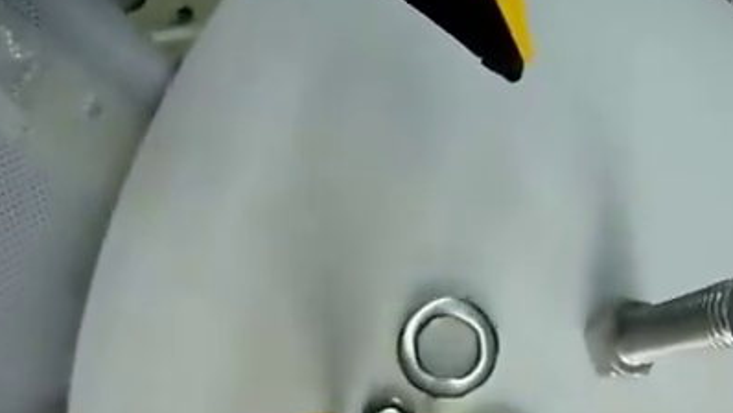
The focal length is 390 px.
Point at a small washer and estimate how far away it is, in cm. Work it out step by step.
Location: (444, 308)
Endpoints: (447, 297), (447, 397)
Size in pixels = 397 - 297 = 100 px
Real size ≈ 3.5 cm
Depth = focal length · real size / size in pixels = 390 · 3.5 / 100 = 13.7 cm
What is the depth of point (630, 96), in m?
0.164
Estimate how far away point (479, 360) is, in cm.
12.8
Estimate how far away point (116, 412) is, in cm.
12.7
